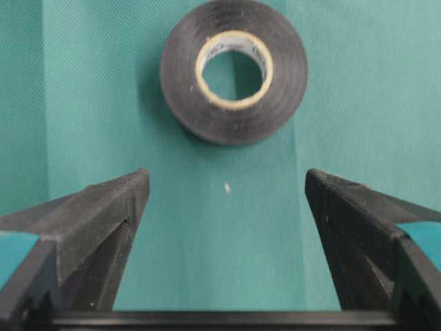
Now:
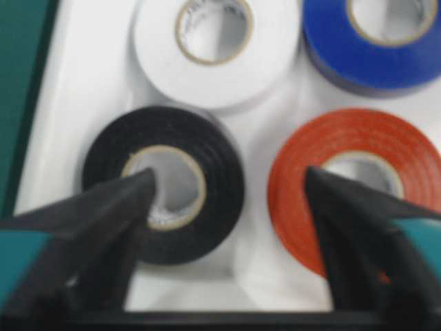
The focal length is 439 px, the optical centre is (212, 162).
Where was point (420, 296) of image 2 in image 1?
on the gripper
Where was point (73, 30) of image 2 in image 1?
out of view
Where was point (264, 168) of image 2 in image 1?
out of view
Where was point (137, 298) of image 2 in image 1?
out of view
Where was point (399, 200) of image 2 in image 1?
on the gripper
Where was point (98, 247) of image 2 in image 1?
on the gripper
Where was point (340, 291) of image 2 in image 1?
on the gripper
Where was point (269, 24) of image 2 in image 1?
out of view
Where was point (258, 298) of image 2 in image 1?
out of view
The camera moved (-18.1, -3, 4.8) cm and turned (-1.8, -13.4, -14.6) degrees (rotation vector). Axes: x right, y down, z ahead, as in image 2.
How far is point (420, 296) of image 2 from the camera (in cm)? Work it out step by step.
In image 1: it moves with the camera, so can't triangulate
Estimated depth ≈ 8.1 cm
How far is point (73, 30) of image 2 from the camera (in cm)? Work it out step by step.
In image 1: out of view, so can't triangulate
Estimated depth ≈ 19.7 cm
